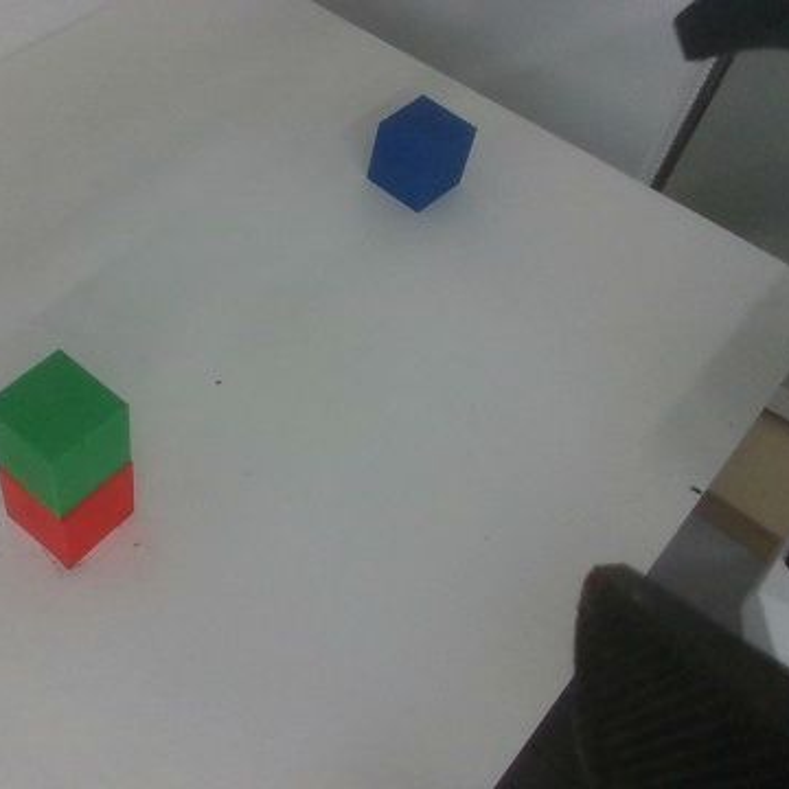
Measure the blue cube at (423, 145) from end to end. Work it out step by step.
True size ~ 6.6 cm
Endpoints: (392, 194), (446, 111)
Size in pixels = sqrt((446 - 392)**2 + (194 - 111)**2) = 99 px
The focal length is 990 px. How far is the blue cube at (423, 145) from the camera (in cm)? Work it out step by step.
Distance = focal length * true size / size in pixels = 990 * 6.6 / 99 = 66.0 cm
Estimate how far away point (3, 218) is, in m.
0.689
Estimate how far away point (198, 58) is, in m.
0.802
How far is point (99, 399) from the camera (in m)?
0.473
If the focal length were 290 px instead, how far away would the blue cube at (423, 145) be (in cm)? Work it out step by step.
Distance = focal length * true size / size in pixels = 290 * 6.6 / 99 = 19.3 cm
